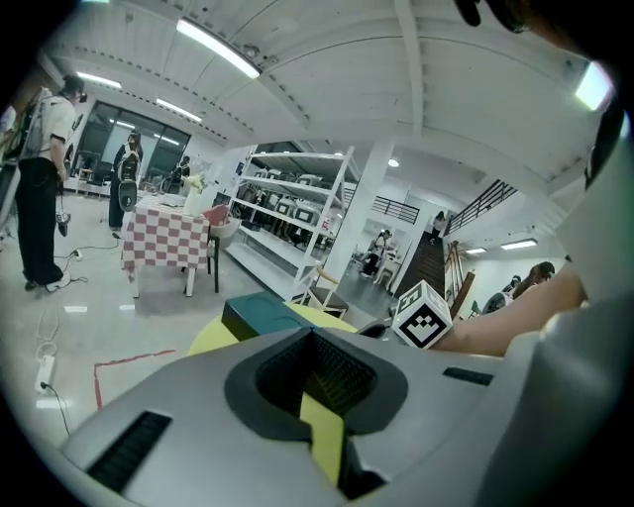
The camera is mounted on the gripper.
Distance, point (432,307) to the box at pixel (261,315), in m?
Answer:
0.3
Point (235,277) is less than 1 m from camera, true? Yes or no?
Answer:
no
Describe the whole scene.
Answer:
A wide-angle view shows a bright indoor space with a glossy floor, long ceiling lights and several people standing or sitting around. White metal shelves hold many items near a table with a checkered cloth, and a staircase rises in the background. In the foreground are a grey gripper, a green object on a yellow surface, a cube with a black-and-white marker, and someone's arm.
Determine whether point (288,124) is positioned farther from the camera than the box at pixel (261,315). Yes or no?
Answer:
yes
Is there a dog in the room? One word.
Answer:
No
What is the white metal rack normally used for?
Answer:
Storing things on shelves
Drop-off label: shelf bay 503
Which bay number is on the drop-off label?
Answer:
The drop-off label says shelf bay 503.
